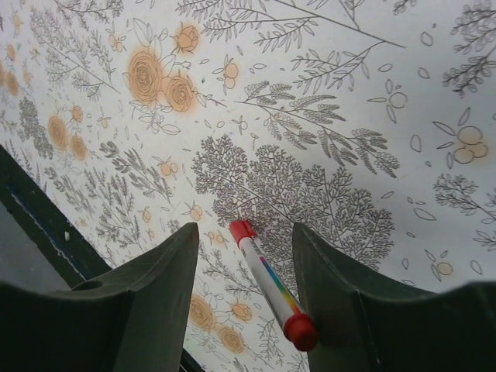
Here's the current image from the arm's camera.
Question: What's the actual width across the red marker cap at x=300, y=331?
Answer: 12 millimeters

